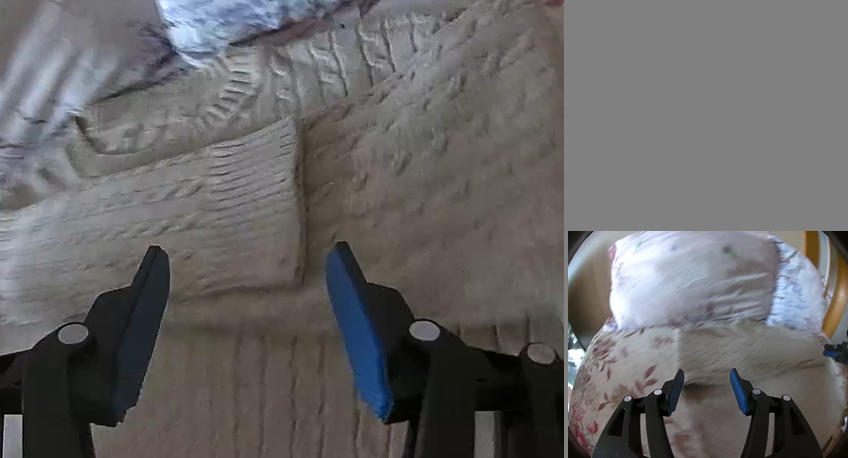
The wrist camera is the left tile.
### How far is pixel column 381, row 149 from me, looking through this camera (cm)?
about 17.9 centimetres

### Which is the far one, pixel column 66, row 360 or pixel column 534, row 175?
pixel column 534, row 175

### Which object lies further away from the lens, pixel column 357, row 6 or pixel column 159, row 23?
pixel column 159, row 23

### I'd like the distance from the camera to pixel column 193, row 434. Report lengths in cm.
about 17.6 centimetres

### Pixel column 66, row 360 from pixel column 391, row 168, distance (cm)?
about 14.8 centimetres

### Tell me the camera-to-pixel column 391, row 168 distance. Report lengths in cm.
about 17.4 centimetres

